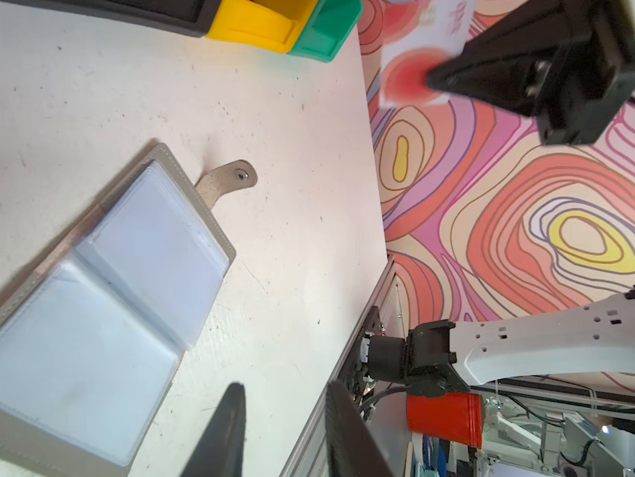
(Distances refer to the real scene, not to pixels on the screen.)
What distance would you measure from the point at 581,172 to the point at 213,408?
71.0 centimetres

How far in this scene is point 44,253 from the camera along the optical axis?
0.470 ft

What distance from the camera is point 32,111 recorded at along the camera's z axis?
13.8 centimetres

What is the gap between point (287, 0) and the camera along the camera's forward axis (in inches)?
11.14

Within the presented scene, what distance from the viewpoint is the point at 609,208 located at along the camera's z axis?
0.634 m

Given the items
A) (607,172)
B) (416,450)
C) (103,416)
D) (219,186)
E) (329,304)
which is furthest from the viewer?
(416,450)

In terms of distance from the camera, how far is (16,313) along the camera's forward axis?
130 mm

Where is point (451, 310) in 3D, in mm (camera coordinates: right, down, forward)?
(303, 151, 799)

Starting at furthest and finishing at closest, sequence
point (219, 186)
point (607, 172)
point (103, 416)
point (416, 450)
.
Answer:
1. point (416, 450)
2. point (607, 172)
3. point (219, 186)
4. point (103, 416)

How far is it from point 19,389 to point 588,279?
841 mm

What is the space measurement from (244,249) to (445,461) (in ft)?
2.775

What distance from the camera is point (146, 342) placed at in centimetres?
18.5

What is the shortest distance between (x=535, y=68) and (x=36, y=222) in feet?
1.002

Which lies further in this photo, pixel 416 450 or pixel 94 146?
pixel 416 450

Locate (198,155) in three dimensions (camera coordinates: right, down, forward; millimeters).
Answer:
(-90, -59, 236)

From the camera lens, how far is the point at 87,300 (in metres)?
0.155

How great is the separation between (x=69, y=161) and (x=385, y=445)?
0.692m

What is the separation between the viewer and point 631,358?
1.170ft

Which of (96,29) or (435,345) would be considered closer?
(96,29)

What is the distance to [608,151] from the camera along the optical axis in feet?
2.000

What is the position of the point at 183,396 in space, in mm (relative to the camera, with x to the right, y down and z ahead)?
(-91, 99, 220)

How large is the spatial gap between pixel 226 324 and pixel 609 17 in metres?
0.308

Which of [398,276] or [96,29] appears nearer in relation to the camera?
[96,29]
